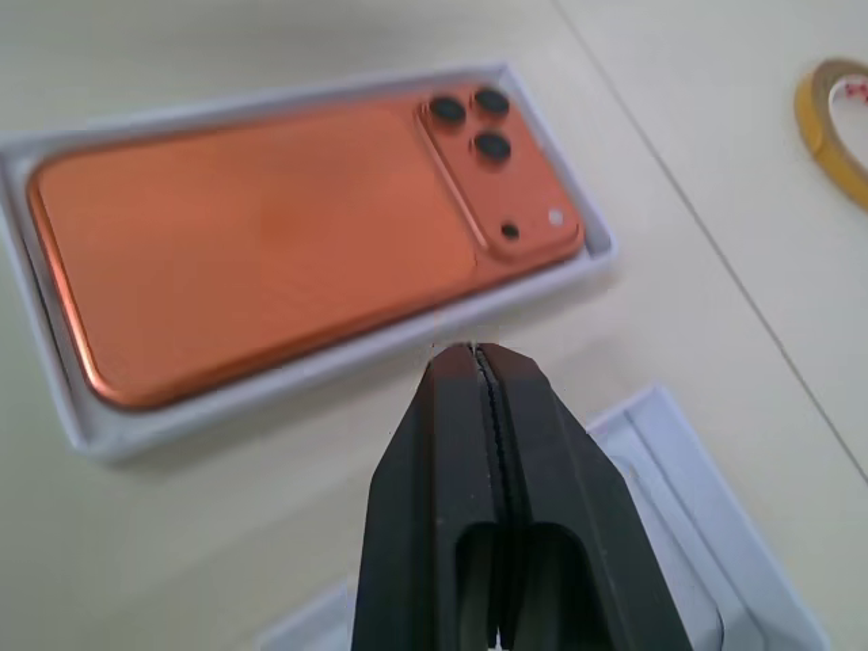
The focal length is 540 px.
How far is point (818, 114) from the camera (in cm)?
29.4
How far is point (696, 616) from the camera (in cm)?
17.1
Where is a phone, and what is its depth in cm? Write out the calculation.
Pixel: (436, 168)
Edges: (60, 297), (533, 139)
Apparent size = sqrt((533 - 60)^2 + (297 - 139)^2) = 499 px
Actual size ≈ 17.8 cm
Distance = focal length * actual size / apparent size = 540 * 17.8 / 499 = 19.3 cm
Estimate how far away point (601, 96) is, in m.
0.27
